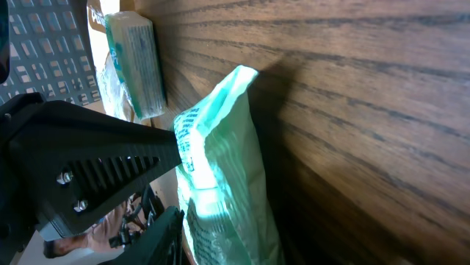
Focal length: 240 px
The green packet located at (x=229, y=225) lies roughly 2.0 cm from the fingertips.
